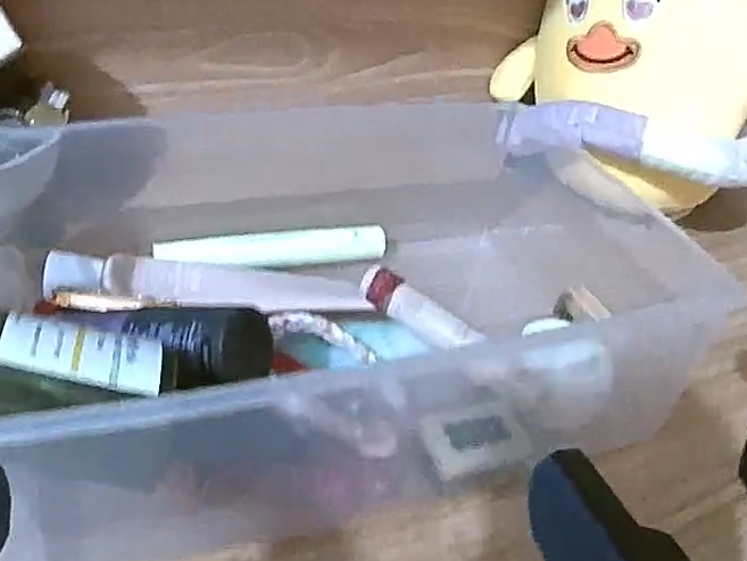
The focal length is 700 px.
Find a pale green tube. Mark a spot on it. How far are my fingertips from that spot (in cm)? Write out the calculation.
Where the fingertips would meet: at (269, 450), depth ≈ 13.1 cm
Pale green tube: at (272, 246), depth ≈ 31.2 cm
Ahead = object depth − fingertip depth = 31.2 − 13.1 = 18.1 cm
Right of the fingertips ≈ 0.1 cm
Down from the fingertips ≈ -4.4 cm
Straight-line distance = √(ahead² + right² + down²) = √(18.1² + 0.1² + (-4.4)²) = 18.6 cm
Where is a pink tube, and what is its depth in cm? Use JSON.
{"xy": [226, 278], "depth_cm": 28.8}
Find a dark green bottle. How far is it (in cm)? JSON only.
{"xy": [113, 354], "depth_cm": 17.5}
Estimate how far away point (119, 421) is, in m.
0.149
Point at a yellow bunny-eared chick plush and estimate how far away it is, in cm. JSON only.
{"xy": [647, 90], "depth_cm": 32.1}
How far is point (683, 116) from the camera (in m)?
0.313
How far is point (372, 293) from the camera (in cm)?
26.9
